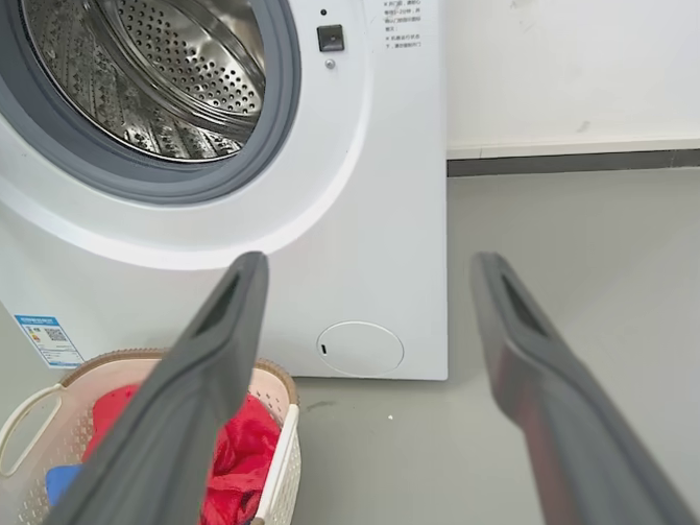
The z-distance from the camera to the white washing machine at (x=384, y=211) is 0.53 m.
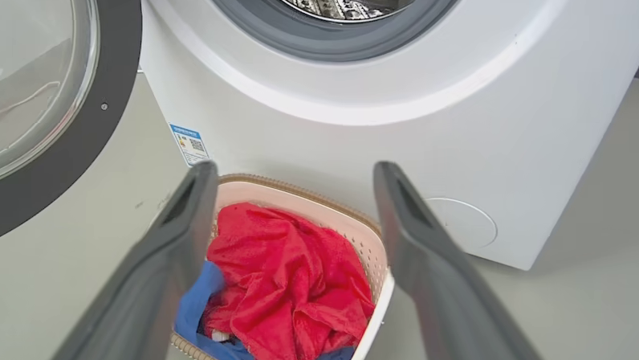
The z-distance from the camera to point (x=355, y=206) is 0.63 m.
